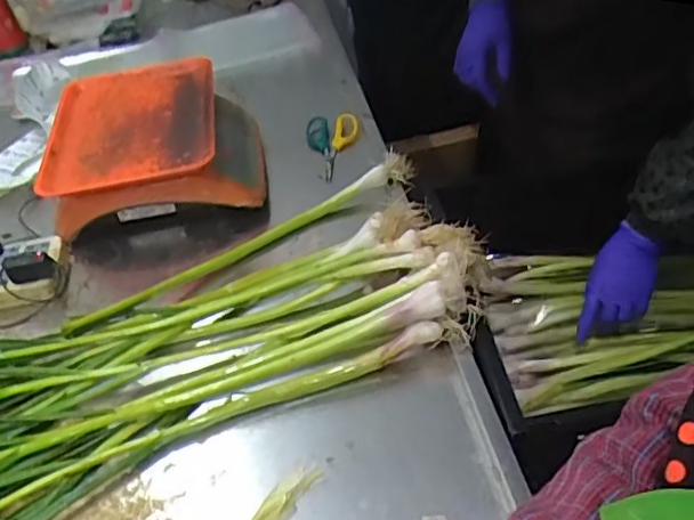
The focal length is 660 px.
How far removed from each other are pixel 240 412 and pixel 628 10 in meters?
0.546

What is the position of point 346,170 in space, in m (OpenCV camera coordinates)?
(-0.001, -0.135, 0.998)

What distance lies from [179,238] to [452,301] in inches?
17.04

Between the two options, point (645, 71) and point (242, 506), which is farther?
point (645, 71)

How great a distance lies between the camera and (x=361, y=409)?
2.320 ft

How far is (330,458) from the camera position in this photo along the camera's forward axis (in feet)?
2.143

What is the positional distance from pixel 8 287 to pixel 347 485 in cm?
50.7

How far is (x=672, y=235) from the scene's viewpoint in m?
0.785

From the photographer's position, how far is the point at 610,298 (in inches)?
32.62

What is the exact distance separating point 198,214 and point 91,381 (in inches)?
11.28

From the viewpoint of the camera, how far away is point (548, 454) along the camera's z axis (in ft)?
2.015

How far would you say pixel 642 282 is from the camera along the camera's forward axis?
814mm

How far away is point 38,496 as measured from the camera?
650 mm

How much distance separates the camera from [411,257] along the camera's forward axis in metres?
0.766

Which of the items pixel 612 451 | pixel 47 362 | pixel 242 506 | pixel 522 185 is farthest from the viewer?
pixel 522 185

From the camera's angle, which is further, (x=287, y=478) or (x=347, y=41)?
(x=347, y=41)

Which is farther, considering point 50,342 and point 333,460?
point 50,342

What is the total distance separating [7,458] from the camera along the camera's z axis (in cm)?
66.6

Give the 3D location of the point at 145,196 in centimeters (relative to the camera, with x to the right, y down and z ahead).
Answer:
(-27.1, -8.5, 89.0)

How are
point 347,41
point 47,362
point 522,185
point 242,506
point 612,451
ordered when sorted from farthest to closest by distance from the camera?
point 347,41 > point 522,185 > point 47,362 > point 242,506 > point 612,451

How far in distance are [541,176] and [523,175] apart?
0.027 meters

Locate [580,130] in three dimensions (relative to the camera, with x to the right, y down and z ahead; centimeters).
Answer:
(28.3, -15.7, 80.0)

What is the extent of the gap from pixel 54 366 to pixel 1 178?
0.474 metres
